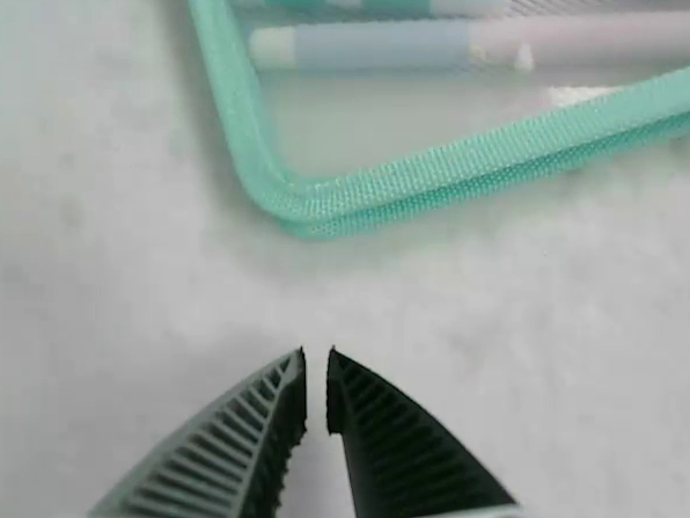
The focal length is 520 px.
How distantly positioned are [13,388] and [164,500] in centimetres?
12.7

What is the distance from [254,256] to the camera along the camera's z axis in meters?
0.184

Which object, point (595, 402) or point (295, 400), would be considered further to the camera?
point (595, 402)

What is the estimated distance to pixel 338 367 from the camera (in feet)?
0.419

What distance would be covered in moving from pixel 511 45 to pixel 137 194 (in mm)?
144

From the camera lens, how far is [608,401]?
17.0 centimetres

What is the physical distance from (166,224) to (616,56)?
0.560 feet

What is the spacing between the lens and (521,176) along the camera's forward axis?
0.177 meters

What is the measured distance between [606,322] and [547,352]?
0.073 feet

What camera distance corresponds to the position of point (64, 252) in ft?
0.614

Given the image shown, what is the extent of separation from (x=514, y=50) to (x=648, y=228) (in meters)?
0.077

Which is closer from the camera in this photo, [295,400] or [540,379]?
[295,400]

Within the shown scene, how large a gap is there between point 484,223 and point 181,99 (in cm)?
12.0

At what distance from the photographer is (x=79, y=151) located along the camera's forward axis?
196mm

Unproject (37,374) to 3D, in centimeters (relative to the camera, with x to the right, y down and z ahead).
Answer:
(-10.6, 4.0, 17.9)

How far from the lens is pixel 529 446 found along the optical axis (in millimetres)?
169

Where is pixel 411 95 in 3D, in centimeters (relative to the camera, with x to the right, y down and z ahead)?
(2.4, -6.0, 19.3)

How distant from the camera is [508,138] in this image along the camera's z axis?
0.172 metres

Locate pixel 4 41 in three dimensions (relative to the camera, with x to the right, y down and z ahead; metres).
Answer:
(-0.137, -0.087, 0.208)

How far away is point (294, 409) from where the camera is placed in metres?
0.120
